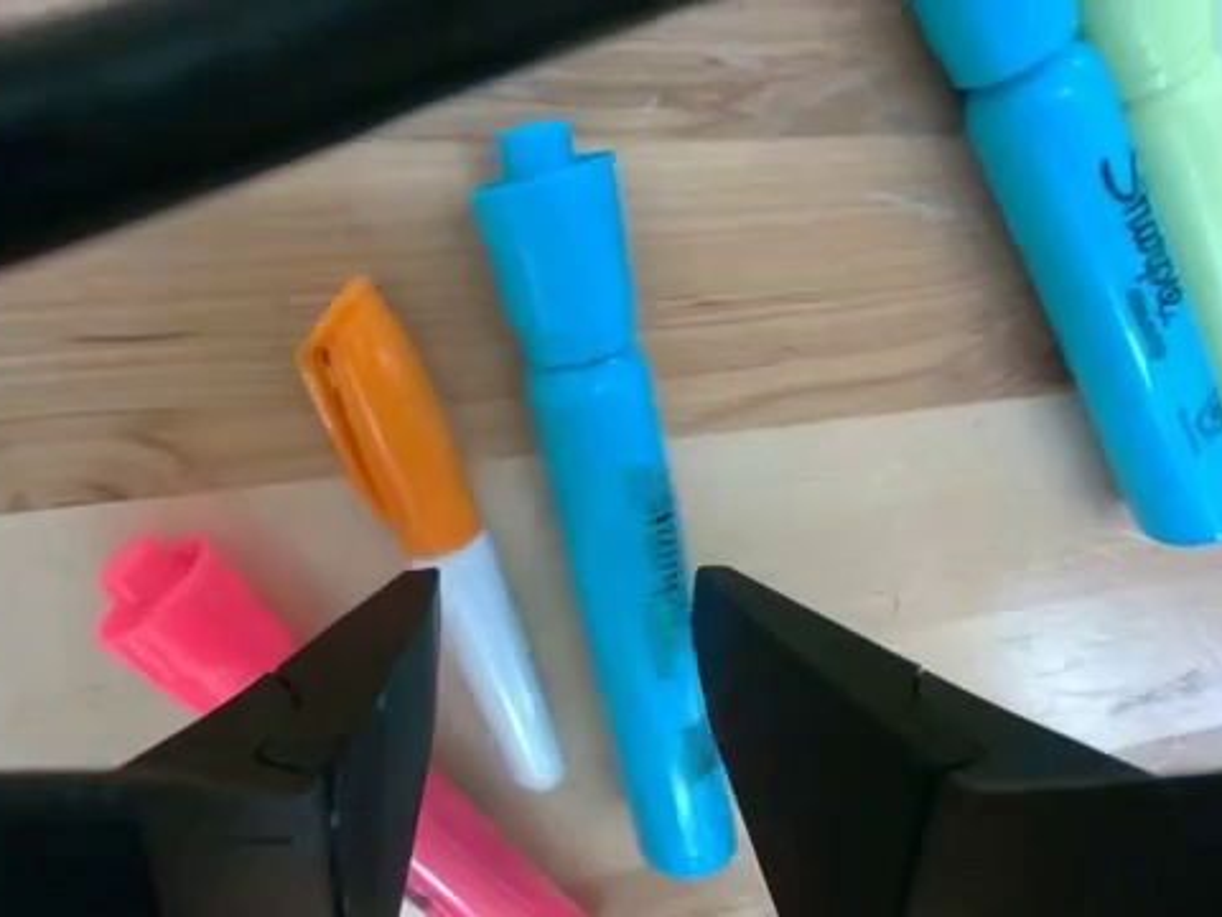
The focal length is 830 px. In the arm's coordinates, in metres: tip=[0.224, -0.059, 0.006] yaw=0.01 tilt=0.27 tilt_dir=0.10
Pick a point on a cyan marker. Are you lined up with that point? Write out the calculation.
Cyan marker: at (602, 485)
Spot straight below the gripper: (525, 544)
Offset right in the picture ≈ 0.006 m
Offset up in the picture ≈ 0.015 m
Picture right, in the arm's axes = (cos(yaw), sin(yaw)) = (cos(0.01), sin(0.01)) = (1.000, 0.010)
Picture up, in the arm's axes = (-sin(yaw), cos(yaw)) = (-0.010, 1.000)
Move = offset right · picture right + offset up · picture up = 0.006 · (1.000, 0.010) + 0.015 · (-0.010, 1.000) = (0.006, 0.015) m
Goal = tip + move = (0.224, -0.059) + (0.006, 0.015) = (0.230, -0.044) m
Distance to move = √(0.006² + 0.015²) = 0.016 m
Lined up (within 0.02 m)? 0.016 < 0.02, so yes
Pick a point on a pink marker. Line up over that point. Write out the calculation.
Pink marker: at (230, 648)
Spot straight below the gripper: (525, 544)
Offset right in the picture ≈ -0.044 m
Offset up in the picture ≈ -0.007 m
Picture right, in the arm's axes = (cos(yaw), sin(yaw)) = (cos(0.01), sin(0.01)) = (1.000, 0.010)
Picture up, in the arm's axes = (-sin(yaw), cos(yaw)) = (-0.010, 1.000)
Move = offset right · picture right + offset up · picture up = -0.044 · (1.000, 0.010) + (-0.007) · (-0.010, 1.000) = (-0.044, -0.007) m
Goal = tip + move = (0.224, -0.059) + (-0.044, -0.007) = (0.180, -0.066) m
Distance to move = √((-0.044)² + (-0.007)²) = 0.045 m
Lined up before the move (within 0.02 m)? 0.045 ≥ 0.02, so no
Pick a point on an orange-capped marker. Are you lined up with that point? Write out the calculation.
Orange-capped marker: at (418, 497)
Spot straight below the gripper: (525, 544)
Offset right in the picture ≈ -0.018 m
Offset up in the picture ≈ 0.014 m
Picture right, in the arm's axes = (cos(yaw), sin(yaw)) = (cos(0.01), sin(0.01)) = (1.000, 0.010)
Picture up, in the arm's axes = (-sin(yaw), cos(yaw)) = (-0.010, 1.000)
Move = offset right · picture right + offset up · picture up = -0.018 · (1.000, 0.010) + 0.014 · (-0.010, 1.000) = (-0.018, 0.014) m
Goal = tip + move = (0.224, -0.059) + (-0.018, 0.014) = (0.206, -0.045) m
Distance to move = √((-0.018)² + 0.014²) = 0.023 m
Lined up (within 0.02 m)? 0.023 ≥ 0.02, so no
